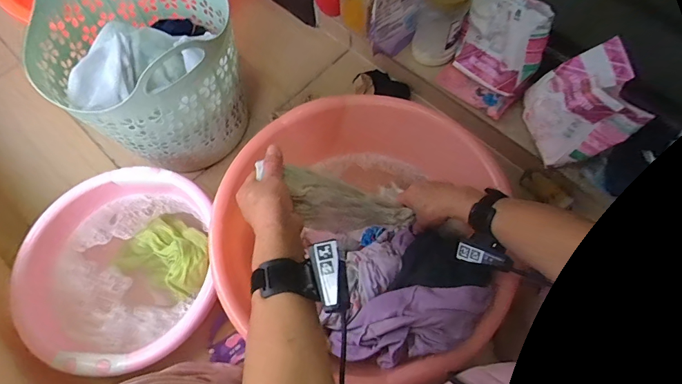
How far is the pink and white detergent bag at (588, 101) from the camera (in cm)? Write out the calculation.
Edge pixels: (526, 127), (634, 73)
Physical size ≈ 22.3 cm
Apparent size = sqrt((634 - 526)^2 + (127 - 73)^2) = 121 px
Focal length ≈ 400 px
Depth = focal length * physical size / apparent size = 400 * 22.3 / 121 = 73.7 cm
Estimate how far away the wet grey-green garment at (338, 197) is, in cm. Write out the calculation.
Edge pixels: (283, 180), (413, 219)
Physical size ≈ 19.8 cm
Apparent size = sqrt((413 - 283)^2 + (219 - 180)^2) = 136 px
Depth = focal length * physical size / apparent size = 400 * 19.8 / 136 = 58.2 cm
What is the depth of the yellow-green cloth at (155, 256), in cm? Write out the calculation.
Edge pixels: (126, 241), (205, 278)
Physical size ≈ 15.4 cm
Apparent size = sqrt((205 - 126)^2 + (278 - 241)^2) = 87 px
Depth = focal length * physical size / apparent size = 400 * 15.4 / 87 = 70.8 cm
